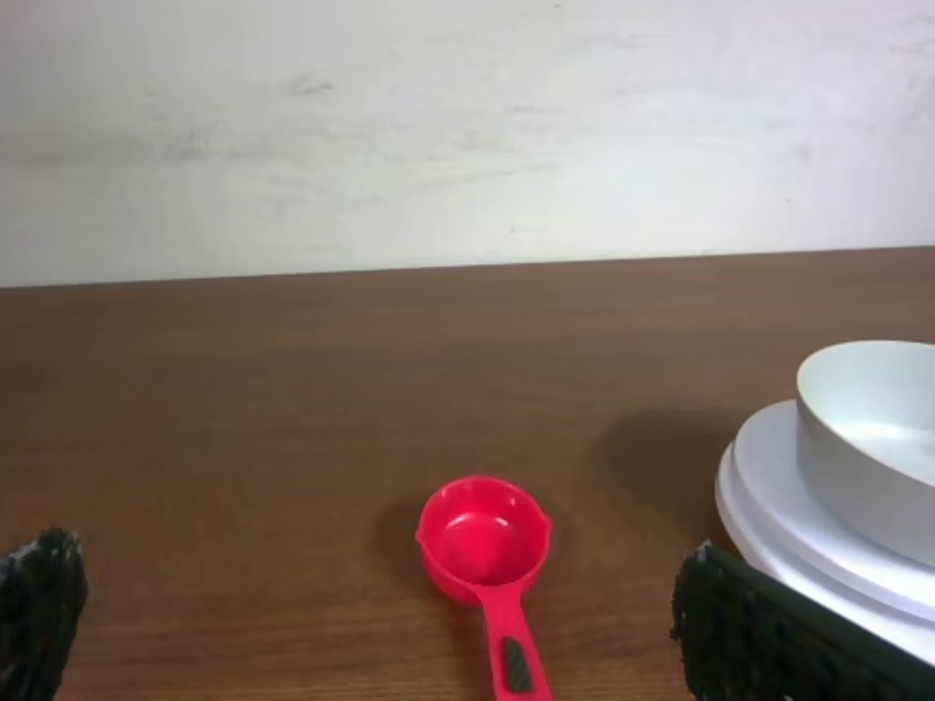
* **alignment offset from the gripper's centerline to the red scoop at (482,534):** right 46 mm, down 148 mm
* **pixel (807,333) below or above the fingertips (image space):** above
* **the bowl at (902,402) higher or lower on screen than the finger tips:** higher
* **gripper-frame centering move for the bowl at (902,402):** right 255 mm, down 87 mm
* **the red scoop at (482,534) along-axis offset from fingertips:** 172 mm
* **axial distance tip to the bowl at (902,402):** 199 mm
